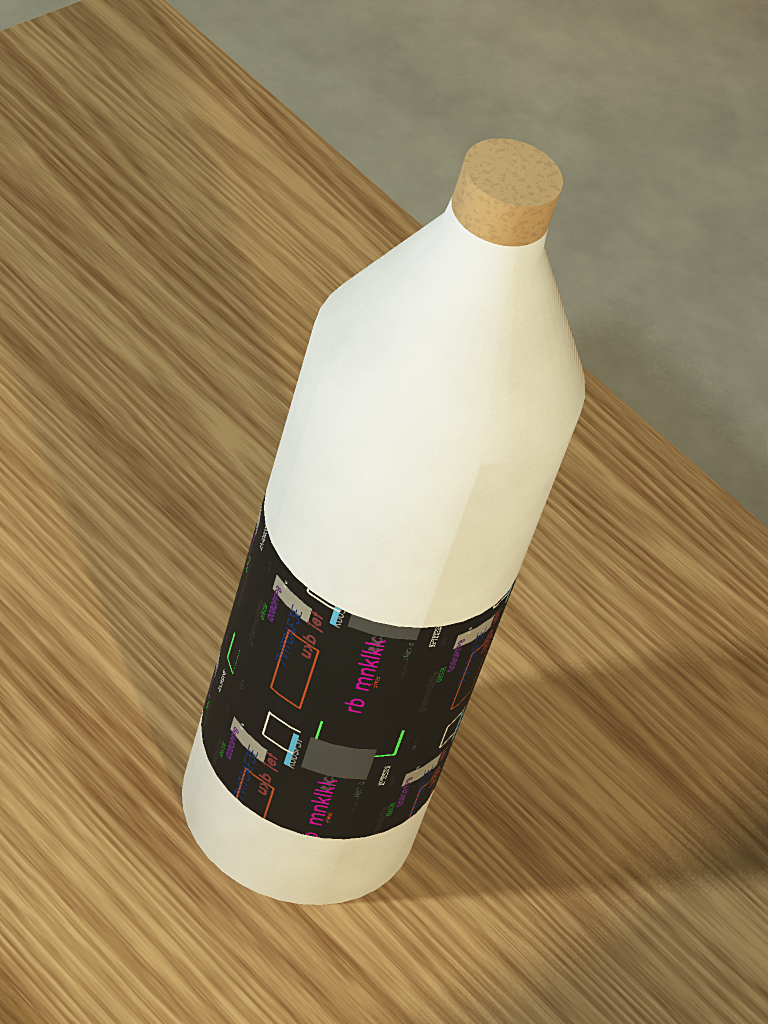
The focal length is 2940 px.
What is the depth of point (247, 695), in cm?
99.8
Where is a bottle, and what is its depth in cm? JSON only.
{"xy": [388, 542], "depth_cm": 91.7}
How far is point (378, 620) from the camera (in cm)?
94.2
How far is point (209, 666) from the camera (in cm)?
112.0
